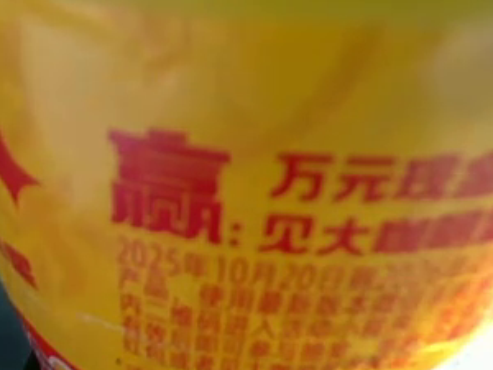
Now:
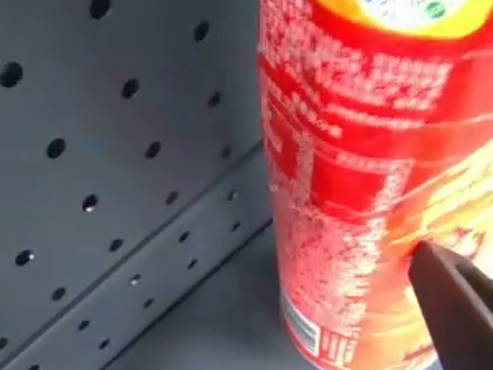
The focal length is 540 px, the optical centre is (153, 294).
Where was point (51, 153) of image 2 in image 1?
out of view
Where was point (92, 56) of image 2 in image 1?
out of view
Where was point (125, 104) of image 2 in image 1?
out of view
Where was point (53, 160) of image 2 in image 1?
out of view
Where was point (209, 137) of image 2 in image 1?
out of view
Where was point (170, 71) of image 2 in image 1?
out of view
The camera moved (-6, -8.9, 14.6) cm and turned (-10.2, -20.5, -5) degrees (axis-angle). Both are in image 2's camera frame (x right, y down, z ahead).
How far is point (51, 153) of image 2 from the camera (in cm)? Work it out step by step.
Same point in image 1: out of view, so can't triangulate
Estimated depth ≈ 13.5 cm
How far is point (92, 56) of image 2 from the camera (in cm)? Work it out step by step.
Same point in image 1: out of view, so can't triangulate
Estimated depth ≈ 12.2 cm
